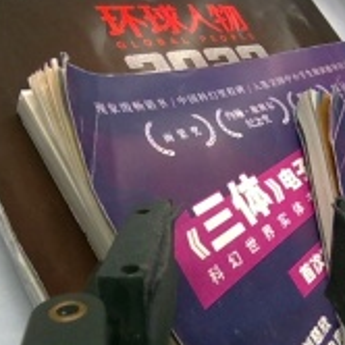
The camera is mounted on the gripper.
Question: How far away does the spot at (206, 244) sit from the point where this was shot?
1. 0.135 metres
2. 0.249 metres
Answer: 1

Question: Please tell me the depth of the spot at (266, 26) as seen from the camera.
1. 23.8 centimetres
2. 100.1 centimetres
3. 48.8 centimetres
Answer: 1

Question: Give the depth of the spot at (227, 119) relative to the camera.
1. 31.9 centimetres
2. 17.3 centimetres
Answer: 2

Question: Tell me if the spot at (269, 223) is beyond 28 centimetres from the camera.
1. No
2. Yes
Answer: 1

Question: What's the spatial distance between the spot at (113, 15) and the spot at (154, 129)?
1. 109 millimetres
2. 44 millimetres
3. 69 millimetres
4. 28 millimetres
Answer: 3

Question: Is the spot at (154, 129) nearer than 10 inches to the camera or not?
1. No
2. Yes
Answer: 2

